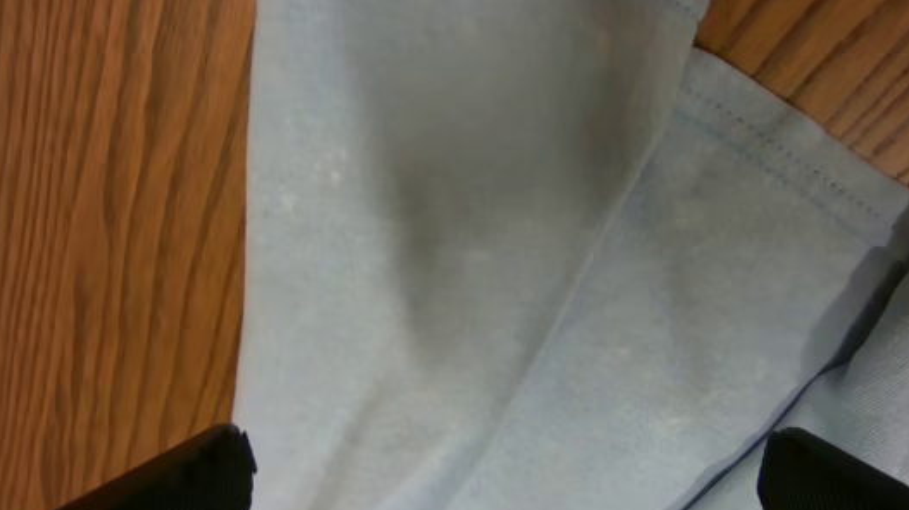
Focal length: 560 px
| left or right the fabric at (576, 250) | right |
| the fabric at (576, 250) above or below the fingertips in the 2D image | above |
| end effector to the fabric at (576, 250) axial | 6.8 cm |
